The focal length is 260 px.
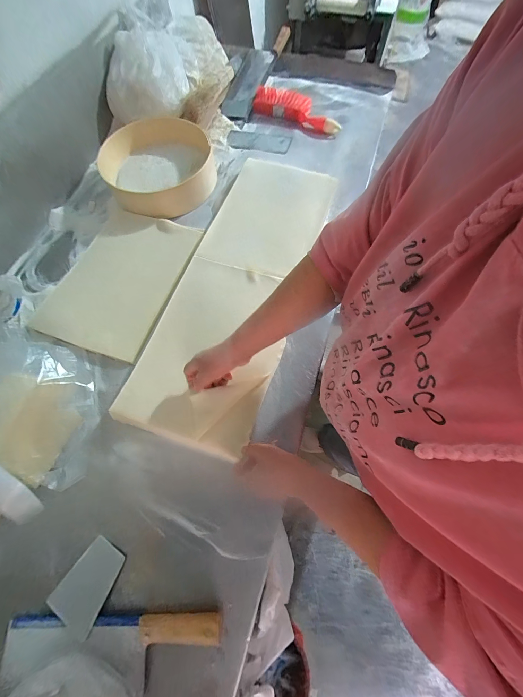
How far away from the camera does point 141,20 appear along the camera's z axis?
0.81 metres

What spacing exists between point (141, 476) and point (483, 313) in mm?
513

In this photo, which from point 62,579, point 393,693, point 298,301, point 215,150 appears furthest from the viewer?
point 393,693

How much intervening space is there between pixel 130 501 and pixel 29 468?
187 mm

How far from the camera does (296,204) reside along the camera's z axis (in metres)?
0.68

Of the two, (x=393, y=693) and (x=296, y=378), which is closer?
(x=296, y=378)

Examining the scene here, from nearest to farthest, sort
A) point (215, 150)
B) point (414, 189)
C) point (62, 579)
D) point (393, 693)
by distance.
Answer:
point (414, 189), point (62, 579), point (215, 150), point (393, 693)

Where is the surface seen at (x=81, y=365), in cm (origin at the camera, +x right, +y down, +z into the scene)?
(-37.6, 3.6, 53.8)

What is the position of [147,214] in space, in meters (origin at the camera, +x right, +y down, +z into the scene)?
(-0.310, -0.367, 0.703)

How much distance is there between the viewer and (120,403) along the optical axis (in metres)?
0.47

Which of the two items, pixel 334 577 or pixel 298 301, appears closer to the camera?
pixel 298 301

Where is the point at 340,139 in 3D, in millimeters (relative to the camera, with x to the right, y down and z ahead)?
(243, -641, 788)

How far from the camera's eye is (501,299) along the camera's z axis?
0.451 feet

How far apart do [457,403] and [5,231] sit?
962 millimetres

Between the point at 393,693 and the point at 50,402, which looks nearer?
the point at 50,402

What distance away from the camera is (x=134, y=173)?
765mm

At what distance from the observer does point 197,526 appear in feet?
1.41

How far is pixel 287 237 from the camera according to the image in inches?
24.75

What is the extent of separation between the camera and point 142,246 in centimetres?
65.2

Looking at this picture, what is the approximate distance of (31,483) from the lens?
449 mm

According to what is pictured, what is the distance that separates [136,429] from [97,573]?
22.1cm

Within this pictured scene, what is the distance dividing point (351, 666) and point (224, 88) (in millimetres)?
2142

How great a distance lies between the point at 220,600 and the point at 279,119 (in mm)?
1234
